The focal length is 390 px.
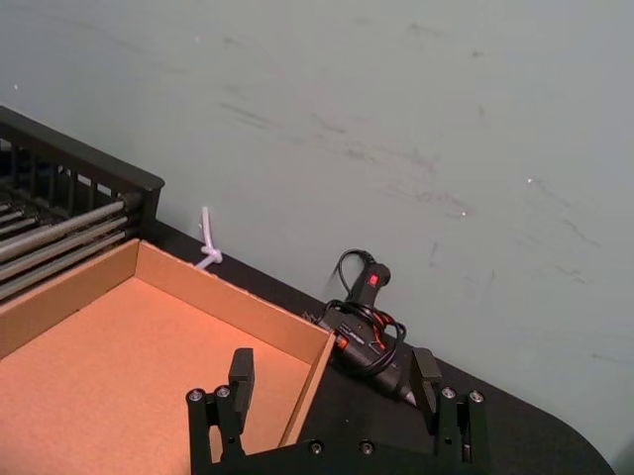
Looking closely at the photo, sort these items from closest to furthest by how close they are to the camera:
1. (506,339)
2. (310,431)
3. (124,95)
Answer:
(310,431) → (506,339) → (124,95)

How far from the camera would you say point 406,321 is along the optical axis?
0.423 m

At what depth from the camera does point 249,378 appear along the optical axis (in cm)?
16.3

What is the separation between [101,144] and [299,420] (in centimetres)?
40.3

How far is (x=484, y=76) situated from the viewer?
32.5 centimetres

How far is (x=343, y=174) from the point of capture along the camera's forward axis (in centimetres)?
38.7

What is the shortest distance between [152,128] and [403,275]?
12.61 inches

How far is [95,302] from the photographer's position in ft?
1.050

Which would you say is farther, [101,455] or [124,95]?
[124,95]

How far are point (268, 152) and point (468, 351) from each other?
297 millimetres

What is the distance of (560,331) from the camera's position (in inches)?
14.90

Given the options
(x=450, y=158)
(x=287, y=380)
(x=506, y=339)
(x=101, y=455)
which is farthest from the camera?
(x=506, y=339)

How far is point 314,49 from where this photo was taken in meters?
0.356

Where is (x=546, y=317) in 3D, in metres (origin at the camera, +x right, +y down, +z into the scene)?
(0.222, 0.072, 0.378)

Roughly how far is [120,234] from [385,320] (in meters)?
0.250

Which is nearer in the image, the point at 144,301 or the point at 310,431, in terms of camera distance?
the point at 310,431

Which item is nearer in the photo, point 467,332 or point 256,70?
point 256,70

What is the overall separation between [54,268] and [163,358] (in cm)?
10.1

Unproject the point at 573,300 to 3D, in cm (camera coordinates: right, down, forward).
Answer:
(24.0, 5.4, 36.5)

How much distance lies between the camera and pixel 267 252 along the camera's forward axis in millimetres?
441

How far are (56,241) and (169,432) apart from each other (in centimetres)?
16.2

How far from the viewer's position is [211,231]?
17.86 inches

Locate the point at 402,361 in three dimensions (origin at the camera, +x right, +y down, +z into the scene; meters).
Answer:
(0.084, 0.119, 0.391)
